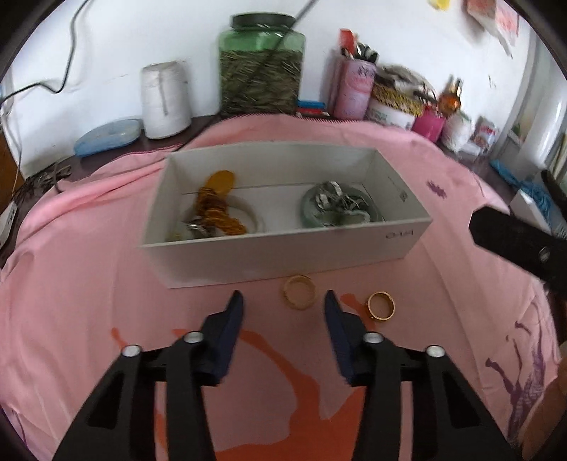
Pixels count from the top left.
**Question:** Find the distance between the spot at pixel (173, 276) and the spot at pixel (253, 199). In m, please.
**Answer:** ~0.096m

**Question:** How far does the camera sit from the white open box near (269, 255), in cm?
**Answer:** ~11.9cm

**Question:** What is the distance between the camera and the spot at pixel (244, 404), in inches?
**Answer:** ~3.7in

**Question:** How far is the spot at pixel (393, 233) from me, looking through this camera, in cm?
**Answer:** ~12.8cm

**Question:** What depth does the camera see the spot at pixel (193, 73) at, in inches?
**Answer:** ~9.7in

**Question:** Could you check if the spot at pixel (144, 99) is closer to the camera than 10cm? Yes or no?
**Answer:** no

